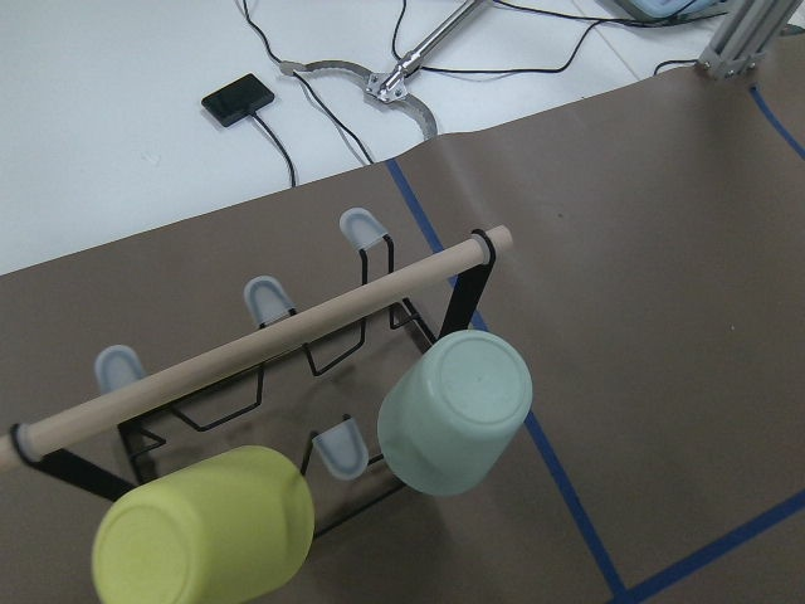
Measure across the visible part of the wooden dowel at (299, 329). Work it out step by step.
True size ≈ 22.1 cm
Opposite edges: (23, 445), (485, 252)
Size in pixels = √((485 - 23)² + (445 - 252)²) = 501 px
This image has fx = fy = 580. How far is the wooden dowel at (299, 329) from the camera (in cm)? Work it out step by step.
Depth = focal length × true size / size in pixels = 580 × 22.1 / 501 = 25.6 cm
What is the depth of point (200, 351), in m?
0.451
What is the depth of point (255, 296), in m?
0.297
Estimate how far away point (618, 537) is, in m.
0.410
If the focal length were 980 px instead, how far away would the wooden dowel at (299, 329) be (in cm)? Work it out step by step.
Depth = focal length × true size / size in pixels = 980 × 22.1 / 501 = 43.2 cm
